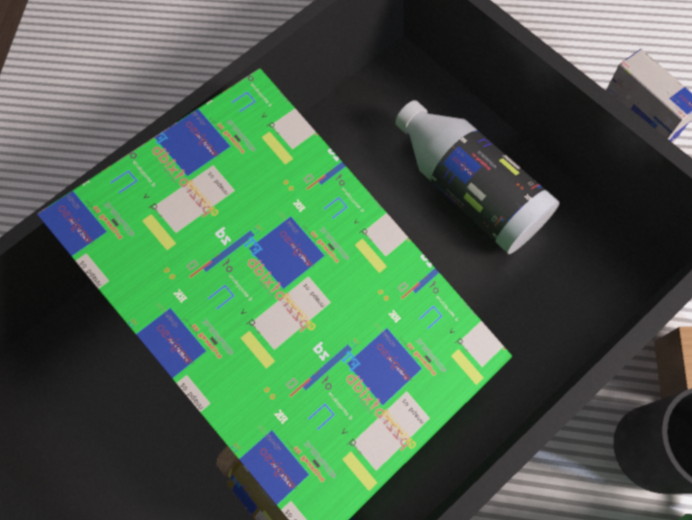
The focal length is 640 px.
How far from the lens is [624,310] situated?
0.574 metres

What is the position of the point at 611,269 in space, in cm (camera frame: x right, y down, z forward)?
(24.7, 0.9, 58.8)

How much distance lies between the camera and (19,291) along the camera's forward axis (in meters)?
0.563

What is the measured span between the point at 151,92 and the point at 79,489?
41.1 cm

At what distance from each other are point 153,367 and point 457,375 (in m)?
0.289

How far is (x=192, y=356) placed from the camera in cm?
43.8

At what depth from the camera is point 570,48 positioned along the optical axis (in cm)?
67.7

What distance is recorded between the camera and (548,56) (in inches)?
21.09

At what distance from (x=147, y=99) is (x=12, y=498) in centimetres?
41.4

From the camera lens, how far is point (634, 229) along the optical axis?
0.596 metres

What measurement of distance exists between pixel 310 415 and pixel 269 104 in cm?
23.8

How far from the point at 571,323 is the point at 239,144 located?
333 mm

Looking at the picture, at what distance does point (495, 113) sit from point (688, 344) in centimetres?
29.0

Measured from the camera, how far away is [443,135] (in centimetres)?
57.9

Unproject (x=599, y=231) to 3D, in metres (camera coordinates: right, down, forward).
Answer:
(0.241, -0.027, 0.602)

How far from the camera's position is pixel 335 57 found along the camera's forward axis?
63.9 centimetres

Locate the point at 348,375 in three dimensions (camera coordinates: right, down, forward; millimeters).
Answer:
(2, 83, 454)

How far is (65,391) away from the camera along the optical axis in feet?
1.938
